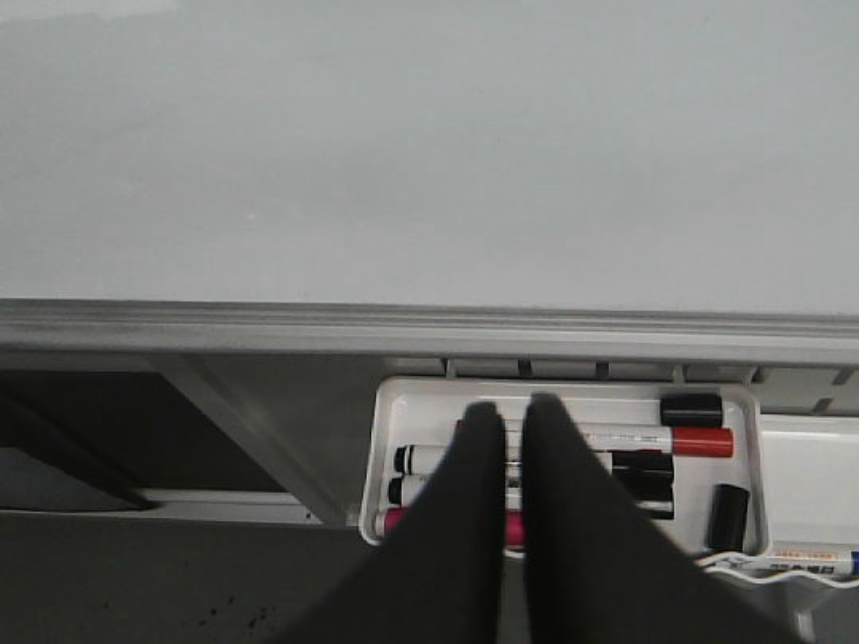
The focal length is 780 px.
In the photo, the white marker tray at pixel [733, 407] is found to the right of the gripper.
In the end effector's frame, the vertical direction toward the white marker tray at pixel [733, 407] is down.
